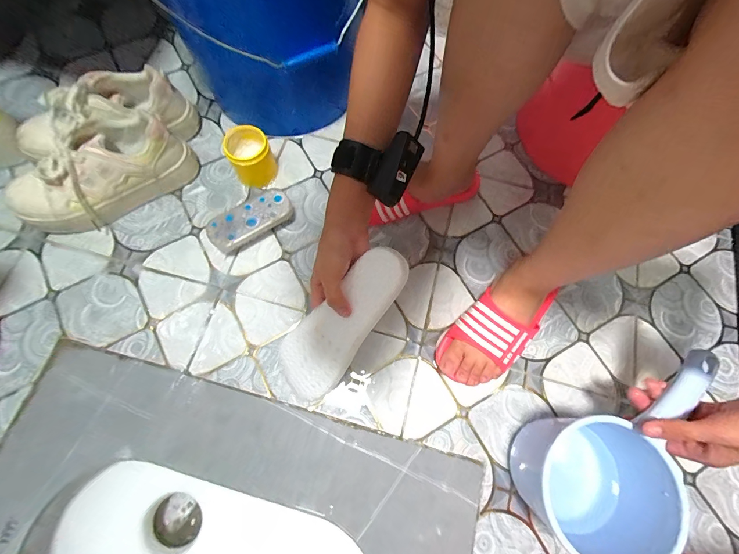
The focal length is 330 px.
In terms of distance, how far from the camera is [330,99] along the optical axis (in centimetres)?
56.1

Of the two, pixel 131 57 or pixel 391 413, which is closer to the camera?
pixel 391 413

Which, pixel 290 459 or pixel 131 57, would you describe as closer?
pixel 290 459

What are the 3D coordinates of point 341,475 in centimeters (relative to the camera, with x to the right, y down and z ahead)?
(-3.6, 25.2, 42.2)

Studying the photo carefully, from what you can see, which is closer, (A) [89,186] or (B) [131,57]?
(A) [89,186]

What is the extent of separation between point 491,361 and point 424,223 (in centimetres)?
23.2

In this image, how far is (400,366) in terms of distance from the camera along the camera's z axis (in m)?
0.463

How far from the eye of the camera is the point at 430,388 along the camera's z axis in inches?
17.97

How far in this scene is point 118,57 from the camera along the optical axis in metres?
0.605

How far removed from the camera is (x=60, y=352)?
456mm

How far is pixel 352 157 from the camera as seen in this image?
1.147 feet

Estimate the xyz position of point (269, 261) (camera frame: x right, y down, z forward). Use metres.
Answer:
(-0.153, -0.024, 0.508)

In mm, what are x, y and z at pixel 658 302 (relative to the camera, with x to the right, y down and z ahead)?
(441, 39, 507)

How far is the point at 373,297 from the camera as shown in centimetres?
35.8

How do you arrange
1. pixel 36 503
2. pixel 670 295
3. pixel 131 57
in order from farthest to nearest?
pixel 131 57 > pixel 670 295 > pixel 36 503

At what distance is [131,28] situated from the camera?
660 mm

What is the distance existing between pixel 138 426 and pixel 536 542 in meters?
0.521

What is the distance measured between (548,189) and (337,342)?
0.451 m

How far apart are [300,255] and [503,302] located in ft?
0.976

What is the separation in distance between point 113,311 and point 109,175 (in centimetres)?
19.1

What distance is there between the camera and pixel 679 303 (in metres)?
0.506

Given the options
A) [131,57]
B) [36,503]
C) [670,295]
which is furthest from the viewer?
[131,57]

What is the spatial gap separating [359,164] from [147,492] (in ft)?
1.916
